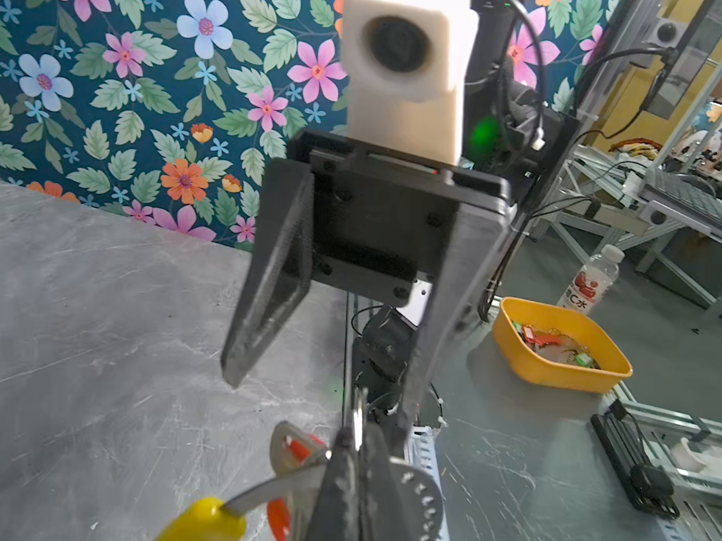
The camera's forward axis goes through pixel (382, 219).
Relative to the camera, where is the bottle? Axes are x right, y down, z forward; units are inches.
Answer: (20.3, 3.8, 33.2)
